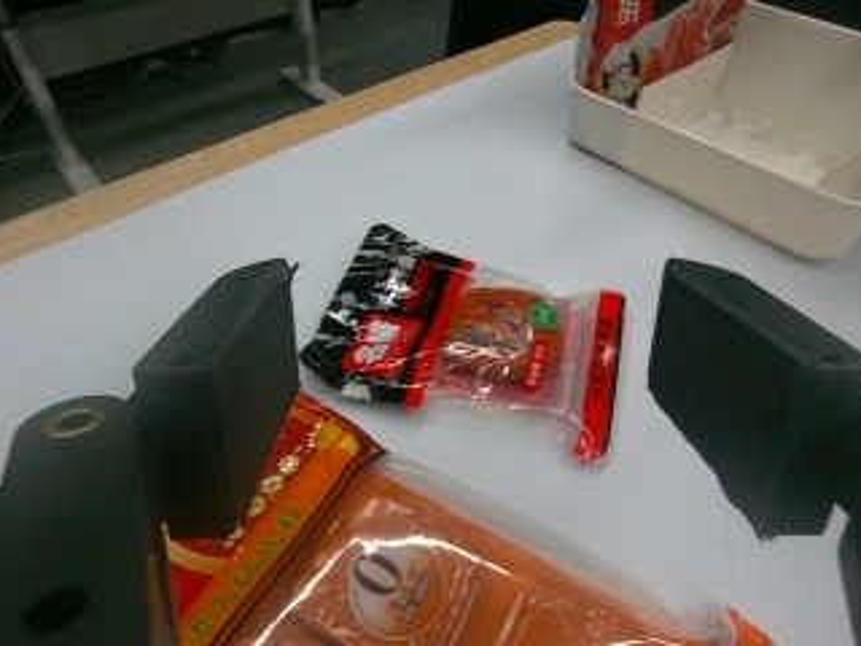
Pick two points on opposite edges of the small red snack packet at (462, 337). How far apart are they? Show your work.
True size ≈ 15.5 cm
Endpoints: (332, 302), (615, 379)
Apparent size = √((615 − 332)² + (379 − 302)²) = 293 px
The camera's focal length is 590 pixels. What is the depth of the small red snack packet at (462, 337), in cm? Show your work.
Distance from the camera = focal length × true size / apparent size = 590 × 15.5 / 293 = 31.2 cm
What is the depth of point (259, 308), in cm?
9.0
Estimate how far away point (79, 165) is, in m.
1.527
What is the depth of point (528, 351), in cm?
29.2
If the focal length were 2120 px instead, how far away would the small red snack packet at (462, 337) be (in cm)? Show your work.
Distance from the camera = focal length × true size / apparent size = 2120 × 15.5 / 293 = 112.2 cm
